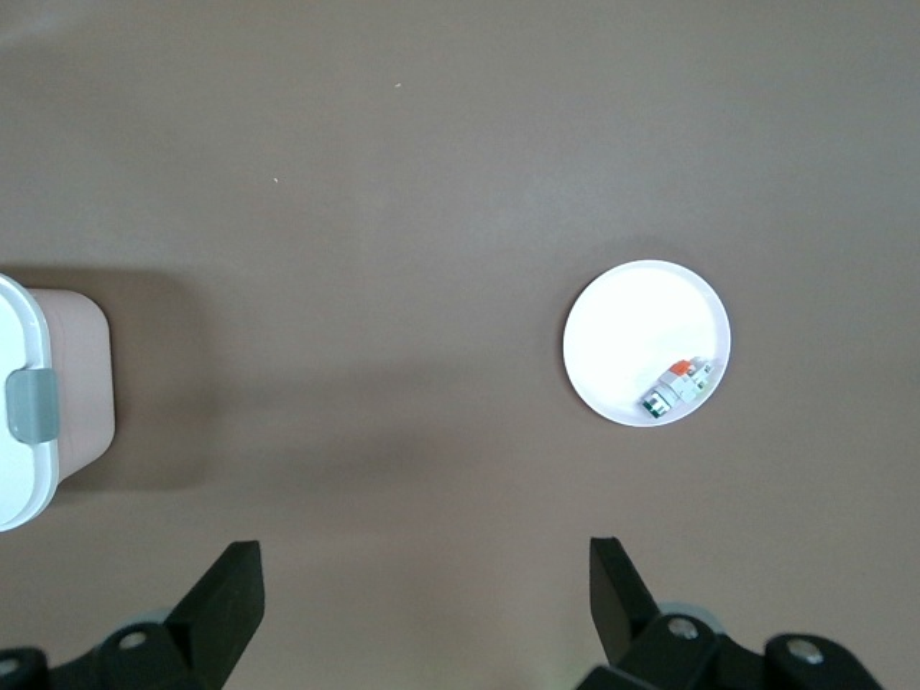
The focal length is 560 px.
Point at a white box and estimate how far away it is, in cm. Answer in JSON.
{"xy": [26, 475], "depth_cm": 48.3}
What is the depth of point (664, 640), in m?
0.101
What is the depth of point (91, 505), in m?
0.652
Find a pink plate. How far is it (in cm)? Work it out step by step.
Location: (618, 324)
Edges: (562, 344), (730, 344)
Size in the image = 730 - 562 = 168 px
Actual size ~ 18.7 cm
Distance = focal length * actual size / size in the image = 560 * 18.7 / 168 = 62.3 cm
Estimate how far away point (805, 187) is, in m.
0.606
